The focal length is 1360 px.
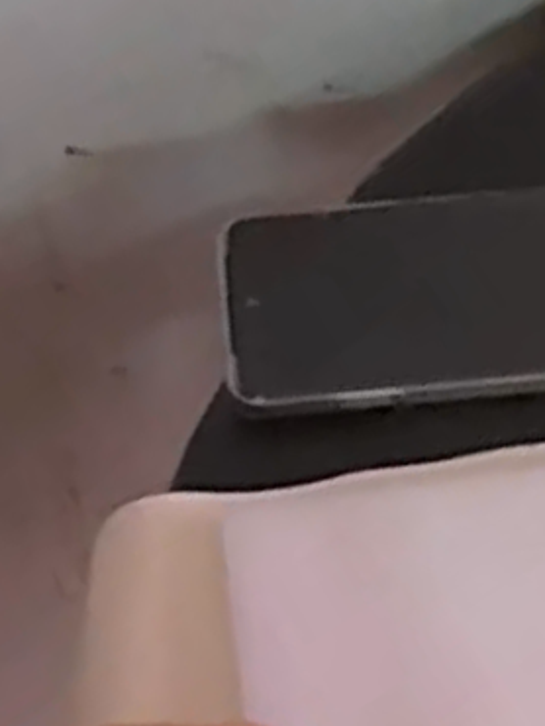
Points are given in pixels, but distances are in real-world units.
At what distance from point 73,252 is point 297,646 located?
1.075 feet

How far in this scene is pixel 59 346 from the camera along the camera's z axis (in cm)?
67.1

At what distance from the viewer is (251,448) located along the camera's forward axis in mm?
401

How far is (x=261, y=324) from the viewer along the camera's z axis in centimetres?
40.8

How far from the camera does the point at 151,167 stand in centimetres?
60.9

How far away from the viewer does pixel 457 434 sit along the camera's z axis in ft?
1.278

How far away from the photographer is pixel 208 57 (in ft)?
1.895

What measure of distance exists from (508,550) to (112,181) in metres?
0.311

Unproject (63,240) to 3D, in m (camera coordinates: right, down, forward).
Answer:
(-0.097, -0.056, 0.625)

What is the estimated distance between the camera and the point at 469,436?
1.277 ft

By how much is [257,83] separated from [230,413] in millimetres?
230

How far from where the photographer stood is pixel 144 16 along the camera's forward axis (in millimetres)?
556

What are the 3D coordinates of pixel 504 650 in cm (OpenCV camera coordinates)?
(5.5, 6.7, 34.2)

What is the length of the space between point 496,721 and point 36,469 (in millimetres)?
416

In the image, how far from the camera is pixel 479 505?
0.371 m

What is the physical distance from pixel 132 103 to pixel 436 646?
1.047ft

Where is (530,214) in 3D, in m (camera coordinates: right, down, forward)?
(0.081, -0.047, 0.428)
